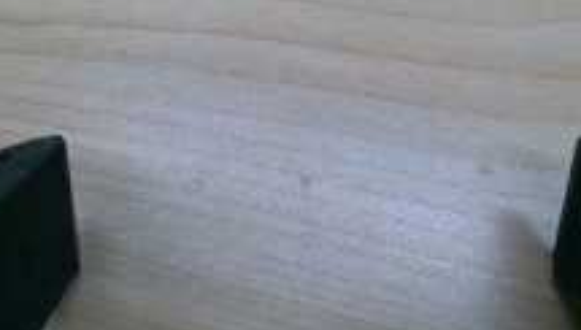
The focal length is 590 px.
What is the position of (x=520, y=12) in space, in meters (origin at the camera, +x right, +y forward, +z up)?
(0.049, 0.128, 0.033)

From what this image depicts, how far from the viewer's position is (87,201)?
0.343ft

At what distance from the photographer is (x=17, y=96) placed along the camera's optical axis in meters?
0.113

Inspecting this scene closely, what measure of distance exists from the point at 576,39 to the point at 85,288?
11.0cm

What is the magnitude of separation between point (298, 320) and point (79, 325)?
0.036 meters

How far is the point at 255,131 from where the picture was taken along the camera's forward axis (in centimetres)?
11.2

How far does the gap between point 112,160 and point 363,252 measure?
4.9cm

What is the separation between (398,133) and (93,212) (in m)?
0.058

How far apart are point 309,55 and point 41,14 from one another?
5.7 centimetres

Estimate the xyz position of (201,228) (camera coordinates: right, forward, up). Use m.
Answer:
(-0.016, 0.103, -0.011)

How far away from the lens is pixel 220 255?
0.333 ft

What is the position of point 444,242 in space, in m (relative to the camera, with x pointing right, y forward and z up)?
(0.027, 0.105, -0.013)

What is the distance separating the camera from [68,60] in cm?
11.6

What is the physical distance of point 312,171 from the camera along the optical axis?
10.9cm

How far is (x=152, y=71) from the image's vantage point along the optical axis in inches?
4.58

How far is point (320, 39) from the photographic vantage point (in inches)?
4.78

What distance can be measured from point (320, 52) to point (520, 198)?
47 millimetres

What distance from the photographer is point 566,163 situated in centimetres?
11.3
